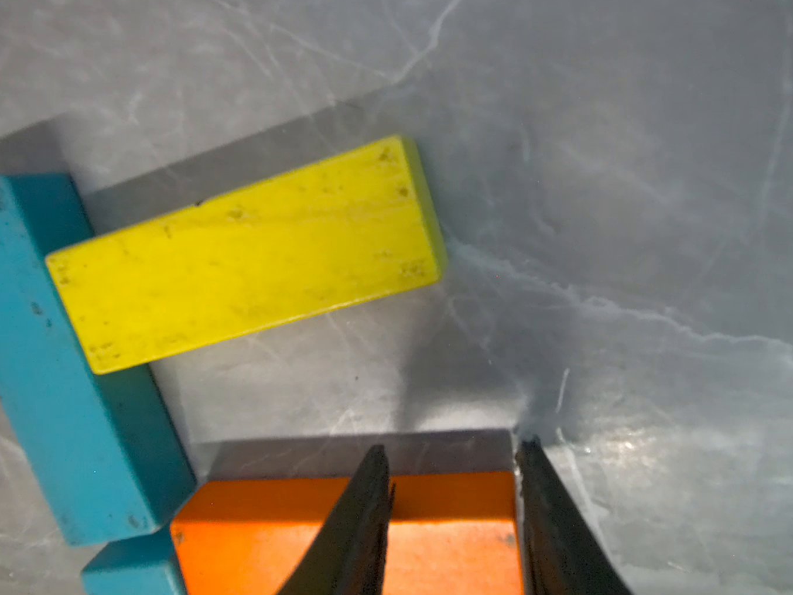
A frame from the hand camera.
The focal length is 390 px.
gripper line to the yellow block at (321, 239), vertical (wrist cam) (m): up: 0.05
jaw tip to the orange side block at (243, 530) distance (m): 0.06
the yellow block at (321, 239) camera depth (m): 0.08
